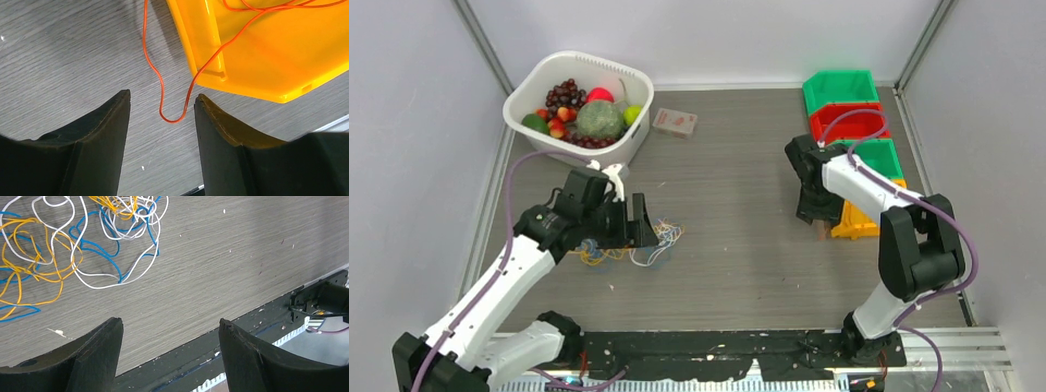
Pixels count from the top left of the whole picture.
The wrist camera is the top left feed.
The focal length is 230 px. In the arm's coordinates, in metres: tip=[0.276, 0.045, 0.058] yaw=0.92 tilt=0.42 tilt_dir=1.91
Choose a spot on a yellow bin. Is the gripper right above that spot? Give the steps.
Yellow bin: pixel (268, 37)
Where the gripper would land: (149, 64)
Gap right in the picture ~ 0.091 m
Gap up in the picture ~ 0.025 m
Picture right, in the arm's axes = (cos(yaw), sin(yaw)) = (cos(0.92), sin(0.92)) = (0.606, 0.796)
Picture up, in the arm's axes = (-sin(yaw), cos(yaw)) = (-0.796, 0.606)
Move = gap right * picture right + gap up * picture up = 0.091 * (0.606, 0.796) + 0.025 * (-0.796, 0.606) = (0.035, 0.088) m
Goal = tip + move = (0.276, 0.045) + (0.035, 0.088) = (0.311, 0.133) m
Length of the move = sqrt(0.035**2 + 0.088**2) = 0.095 m
Lined up (within 0.02 m)? 0.095 >= 0.02, so no
